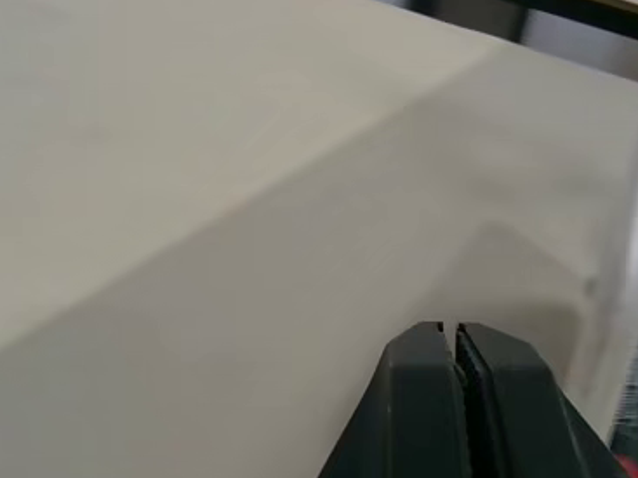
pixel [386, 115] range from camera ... 47 cm
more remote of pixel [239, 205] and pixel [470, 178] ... pixel [470, 178]
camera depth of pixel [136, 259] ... 29 cm
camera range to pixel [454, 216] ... 36 cm
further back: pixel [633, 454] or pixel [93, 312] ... pixel [93, 312]
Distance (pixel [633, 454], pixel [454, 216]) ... 17 cm
